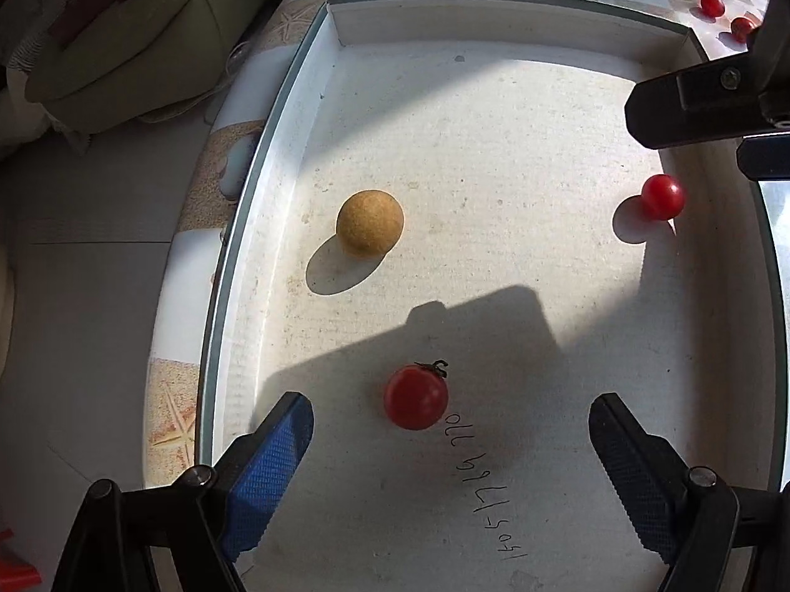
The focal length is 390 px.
Which is farther away in this picture, the white tray at pixel (451,102) or the red tomato at pixel (416,394)? Reply in plain English.
=> Between the white tray at pixel (451,102) and the red tomato at pixel (416,394), the one lying at greater depth is the white tray.
Quick check: width of the red tomato at pixel (416,394) (m)? Reply in plain English.
=> The span of the red tomato at pixel (416,394) from edge to edge is 0.021m.
Find the true width of the tan round fruit at pixel (371,220). Use m. Reply in plain English.
=> From the image, the width of the tan round fruit at pixel (371,220) is estimated at 0.024m.
what is distance of the tan round fruit at pixel (371,220) to the camera
Use m. Reply in plain English.
=> The distance between the lens and the tan round fruit at pixel (371,220) is 0.133m.
